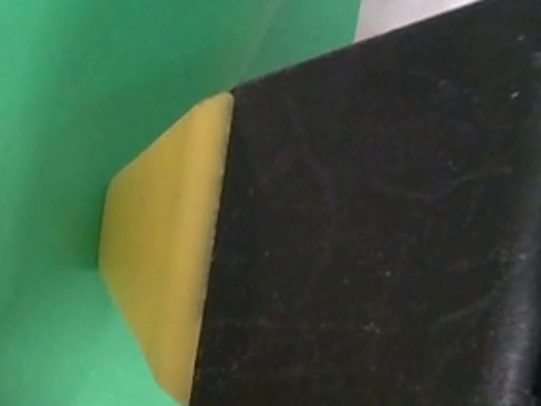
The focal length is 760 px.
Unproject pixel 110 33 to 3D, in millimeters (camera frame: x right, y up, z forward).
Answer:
(-27, 29, 130)

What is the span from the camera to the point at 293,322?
0.069 meters

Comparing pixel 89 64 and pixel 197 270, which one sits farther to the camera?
pixel 89 64

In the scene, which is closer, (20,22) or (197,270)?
(197,270)

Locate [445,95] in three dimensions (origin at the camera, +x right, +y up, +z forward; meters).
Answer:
(0.014, 0.009, 0.065)

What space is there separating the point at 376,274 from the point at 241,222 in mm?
13

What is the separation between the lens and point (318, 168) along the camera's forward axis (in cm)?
6.8

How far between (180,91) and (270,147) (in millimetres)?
75

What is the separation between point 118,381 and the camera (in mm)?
130

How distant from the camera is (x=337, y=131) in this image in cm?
6.8

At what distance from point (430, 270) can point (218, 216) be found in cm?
2.0

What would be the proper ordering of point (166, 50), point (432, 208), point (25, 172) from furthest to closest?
point (166, 50)
point (25, 172)
point (432, 208)

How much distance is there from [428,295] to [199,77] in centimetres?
9.1

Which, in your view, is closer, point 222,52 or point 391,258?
point 391,258

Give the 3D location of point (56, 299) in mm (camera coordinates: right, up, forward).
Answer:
(-35, -16, 120)

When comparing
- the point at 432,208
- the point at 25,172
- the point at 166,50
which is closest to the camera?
the point at 432,208

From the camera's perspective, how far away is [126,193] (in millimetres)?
108

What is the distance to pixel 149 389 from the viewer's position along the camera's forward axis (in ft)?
0.442

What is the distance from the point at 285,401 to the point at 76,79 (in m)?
0.075

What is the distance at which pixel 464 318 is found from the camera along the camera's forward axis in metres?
0.063

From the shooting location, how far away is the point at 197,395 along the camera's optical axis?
72 millimetres

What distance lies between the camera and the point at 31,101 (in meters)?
0.117
